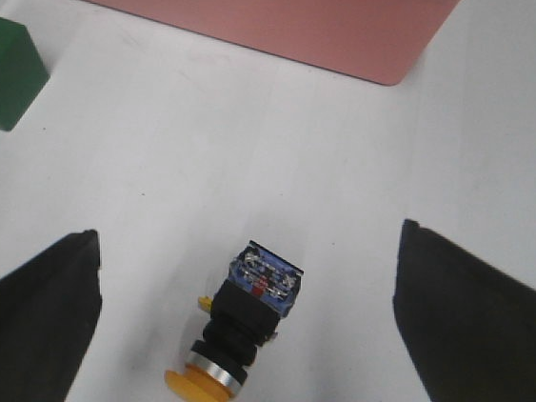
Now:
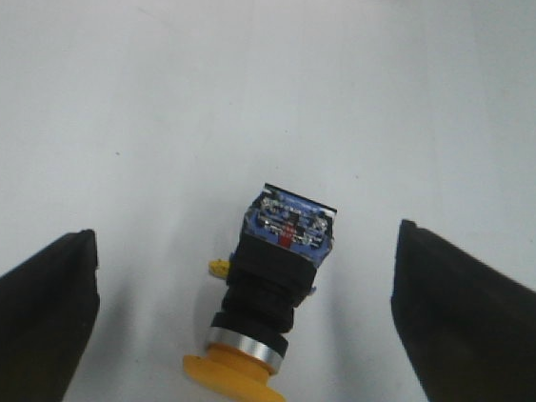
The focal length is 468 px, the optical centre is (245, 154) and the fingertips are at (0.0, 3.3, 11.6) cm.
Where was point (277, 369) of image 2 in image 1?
[236, 394]
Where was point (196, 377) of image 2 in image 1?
[173, 389]
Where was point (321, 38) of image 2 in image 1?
[326, 117]
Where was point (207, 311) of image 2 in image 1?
[191, 337]
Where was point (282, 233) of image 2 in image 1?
[256, 284]
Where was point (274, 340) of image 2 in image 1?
[236, 370]
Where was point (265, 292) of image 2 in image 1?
[235, 330]
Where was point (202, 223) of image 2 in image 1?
[199, 264]
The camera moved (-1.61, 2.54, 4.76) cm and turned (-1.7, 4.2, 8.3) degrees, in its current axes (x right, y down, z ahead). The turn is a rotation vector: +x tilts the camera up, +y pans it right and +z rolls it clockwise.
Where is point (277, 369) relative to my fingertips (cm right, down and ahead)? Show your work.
Same point in image 1: (236, 394)
Lens distortion: small
Corrected for the turn = (236, 394) rotated by (1.7, -4.2, -8.3) degrees = (235, 378)
Disparity in x = 235 - 277 = -42 px
Pixels from centre = 235 - 245 = -10 px
Depth = (focal length * move right - pixels from centre * move ahead) / disparity = (468 * (-1.61) - (-10) * 4.76) / (-42) = (-753.48 - (-47.6)) / (-42) = -705.88 / (-42) = 16.8 cm
Right of the camera = (x - centre x) * depth / focal length = (277 - 245) * 16.8 / 468 = 1.1 cm
Down from the camera = (y - centre y) * depth / focal length = (369 - 154) * 16.8 / 468 = 7.7 cm
From the fingertips = (right, down, depth) - fingertips = (1.1, 7.7, 16.8) - (0.0, 3.3, 11.6) = (1.1, 4.4, 5.2) cm
Between the fingers? no
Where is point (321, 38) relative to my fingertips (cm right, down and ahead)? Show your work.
Same point in image 1: (326, 117)
Lens distortion: small
Corrected for the turn = (326, 117) rotated by (1.7, -4.2, -8.3) degrees = (284, 95)
Disparity in y = 95 - 38 = 57 px
Pixels from centre = 95 - 154 = -59 px
Depth = (focal length * move down - pixels from centre * move ahead) / disparity = (468 * 2.54 - (-59) * 4.76) / 57 = (1188.72 - (-280.84)) / 57 = 1469.56 / 57 = 25.8 cm
Right of the camera = (x - centre x) * depth / focal length = (321 - 245) * 25.8 / 468 = 4.2 cm
Down from the camera = (y - centre y) * depth / focal length = (38 - 154) * 25.8 / 468 = -6.4 cm
From the fingertips = (right, down, depth) - fingertips = (4.2, -6.4, 25.8) - (0.0, 3.3, 11.6) = (4.2, -9.7, 14.2) cm
Between the fingers? no
